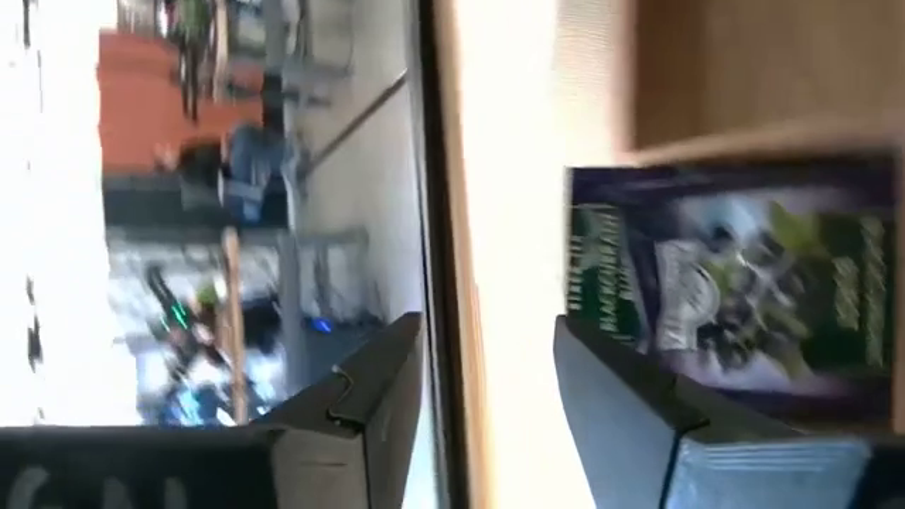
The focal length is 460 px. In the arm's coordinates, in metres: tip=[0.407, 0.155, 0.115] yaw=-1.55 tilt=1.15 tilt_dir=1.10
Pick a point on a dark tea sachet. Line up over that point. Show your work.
Dark tea sachet: at (736, 289)
Going straight down, the gripper lands at: (633, 332)
Offset right in the image ≈ 0.022 m
Offset up in the image ≈ 0.012 m
Image right, in the arm's axes = (cos(yaw), sin(yaw)) = (cos(-1.55), sin(-1.55)) = (0.021, -1.000)
Image up, in the arm's axes = (-sin(yaw), cos(yaw)) = (1.000, 0.021)
Move = offset right · image right + offset up · image up = 0.022 · (0.021, -1.000) + 0.012 · (1.000, 0.021) = (0.012, -0.022) m
Goal = tip + move = (0.407, 0.155) + (0.012, -0.022) = (0.419, 0.133) m
Distance to move = √(0.012² + (-0.022)²) = 0.025 m
Lined up already (within 0.02 m)? 0.025 ≥ 0.02, so no
